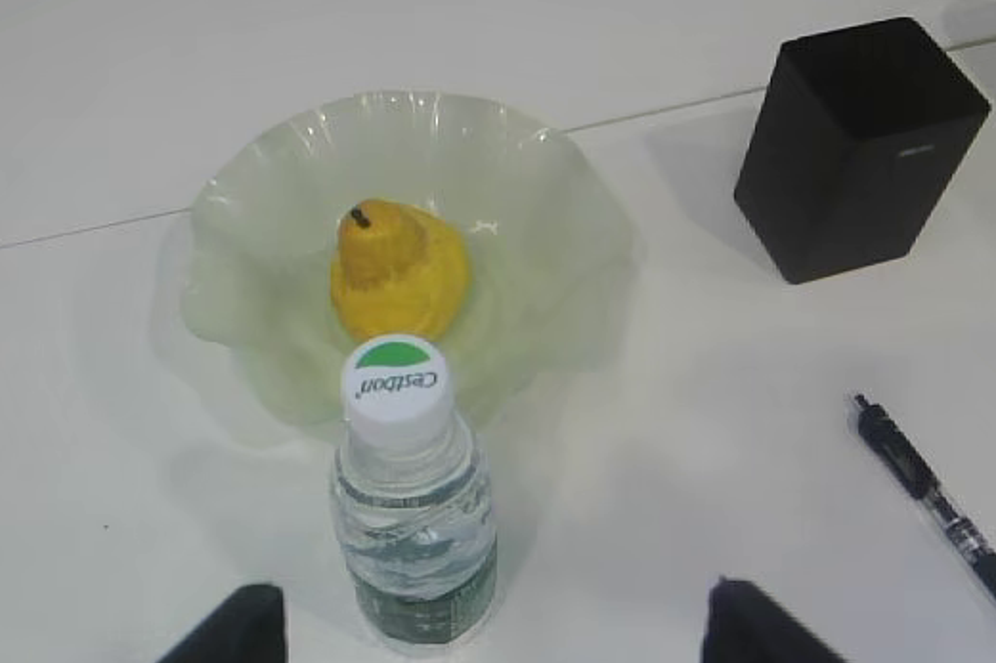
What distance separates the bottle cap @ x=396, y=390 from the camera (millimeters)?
Approximately 263 mm
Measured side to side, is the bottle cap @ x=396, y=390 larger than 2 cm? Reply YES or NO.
YES
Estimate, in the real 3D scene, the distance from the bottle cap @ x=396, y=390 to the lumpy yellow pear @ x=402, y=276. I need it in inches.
Approximately 7.2 in
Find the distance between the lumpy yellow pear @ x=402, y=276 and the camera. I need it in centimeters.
Approximately 43.6 cm
